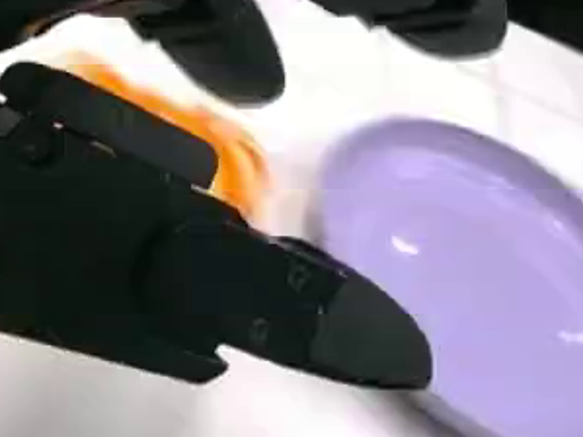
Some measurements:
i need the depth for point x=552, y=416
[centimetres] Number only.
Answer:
33.5
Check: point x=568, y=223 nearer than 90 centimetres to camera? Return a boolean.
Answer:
true
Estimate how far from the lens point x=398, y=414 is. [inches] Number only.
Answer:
12.1
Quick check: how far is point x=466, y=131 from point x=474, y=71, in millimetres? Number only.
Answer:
128
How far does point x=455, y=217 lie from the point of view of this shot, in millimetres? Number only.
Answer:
397
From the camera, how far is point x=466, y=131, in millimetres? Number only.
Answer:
421
